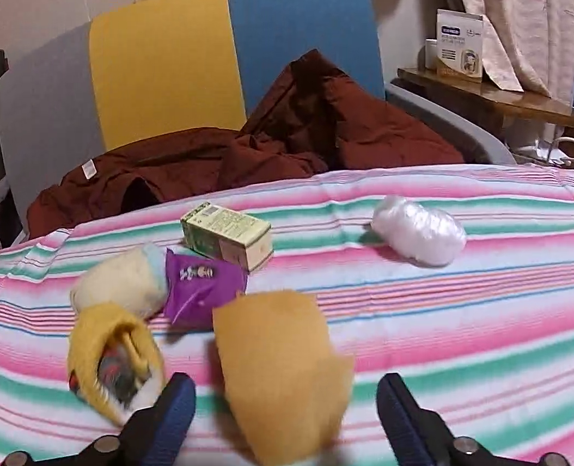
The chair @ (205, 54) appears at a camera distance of 0.735 m.
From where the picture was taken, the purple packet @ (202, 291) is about 0.184 m away.
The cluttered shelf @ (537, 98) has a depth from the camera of 0.809 m.
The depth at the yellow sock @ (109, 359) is 0.127 m.
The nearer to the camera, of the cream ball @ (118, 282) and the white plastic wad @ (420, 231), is the cream ball.
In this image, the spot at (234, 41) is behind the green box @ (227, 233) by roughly 0.497 m.
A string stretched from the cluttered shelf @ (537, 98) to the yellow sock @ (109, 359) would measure 1.244 m.
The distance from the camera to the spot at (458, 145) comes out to 0.557 m.
